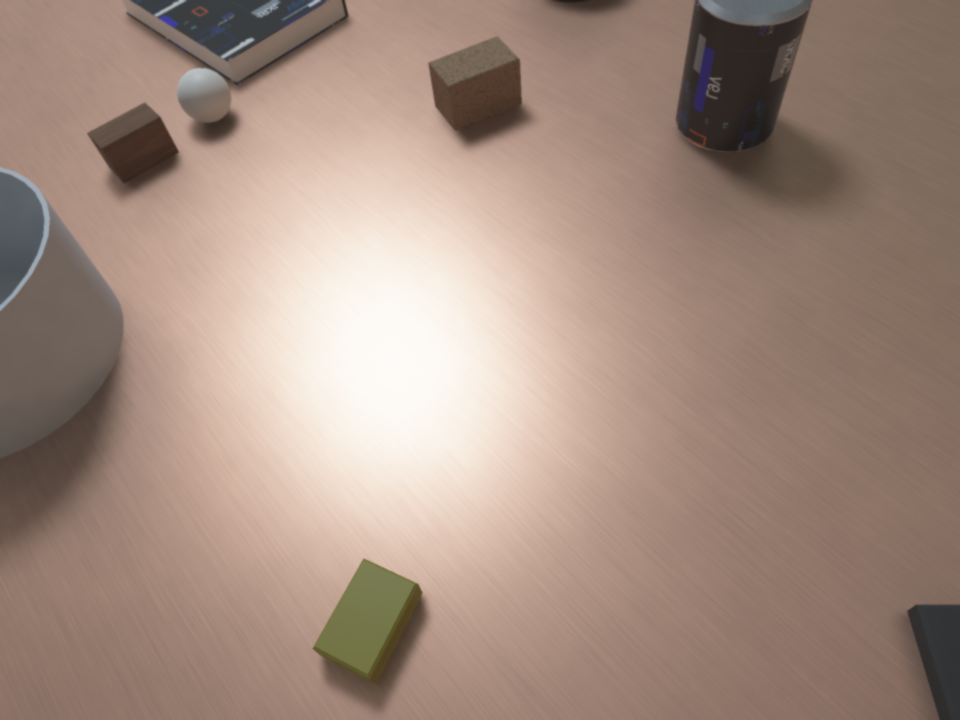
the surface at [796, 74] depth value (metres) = 0.597
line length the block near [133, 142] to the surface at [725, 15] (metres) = 0.446
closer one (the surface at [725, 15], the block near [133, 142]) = surface at [725, 15]
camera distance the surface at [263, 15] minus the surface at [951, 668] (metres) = 0.339
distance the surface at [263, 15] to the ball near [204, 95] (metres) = 0.129
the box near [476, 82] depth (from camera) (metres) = 0.567
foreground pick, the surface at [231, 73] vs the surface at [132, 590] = surface at [132, 590]
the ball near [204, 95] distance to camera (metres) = 0.594
